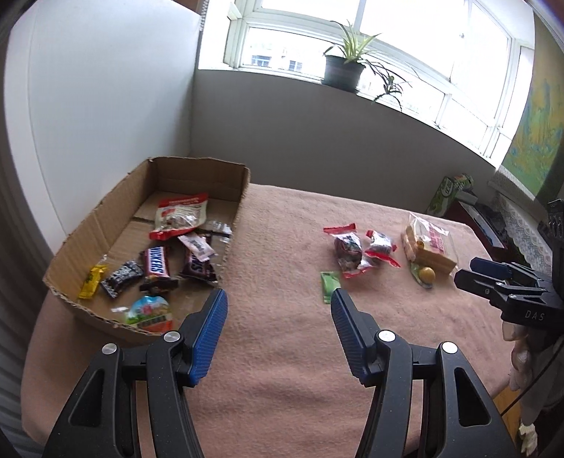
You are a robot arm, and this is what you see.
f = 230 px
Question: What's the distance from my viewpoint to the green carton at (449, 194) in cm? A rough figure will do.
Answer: It's roughly 80 cm from the lens.

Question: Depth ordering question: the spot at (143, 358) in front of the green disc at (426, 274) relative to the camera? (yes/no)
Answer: yes

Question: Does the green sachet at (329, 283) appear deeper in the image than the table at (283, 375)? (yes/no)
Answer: yes

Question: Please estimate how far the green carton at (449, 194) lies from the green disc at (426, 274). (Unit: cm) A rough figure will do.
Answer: approx 78 cm

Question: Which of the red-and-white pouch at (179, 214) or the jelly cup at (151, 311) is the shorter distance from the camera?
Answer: It looks like the jelly cup is nearer.

